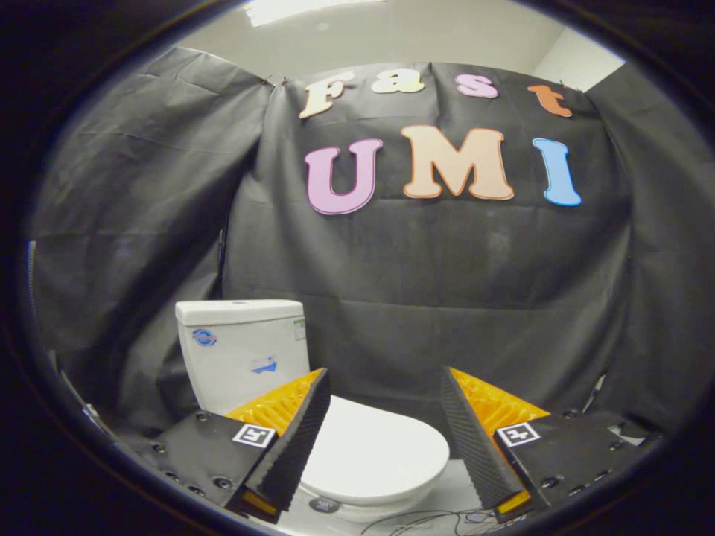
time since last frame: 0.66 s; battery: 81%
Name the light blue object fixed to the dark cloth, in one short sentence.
It is a cutout of the letter I.
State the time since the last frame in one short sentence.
The time since the last frame is 0.66 s.
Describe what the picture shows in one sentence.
A fisheye view shows a gripper with two black and orange fingers in front of a white toilet, with colorful letters spelling "Fast UMI" on black cloth behind it.
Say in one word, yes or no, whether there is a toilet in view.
Yes
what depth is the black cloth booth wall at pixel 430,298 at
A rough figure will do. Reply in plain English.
Relative to the camera, the black cloth booth wall at pixel 430,298 sits at a depth of 689 millimetres.
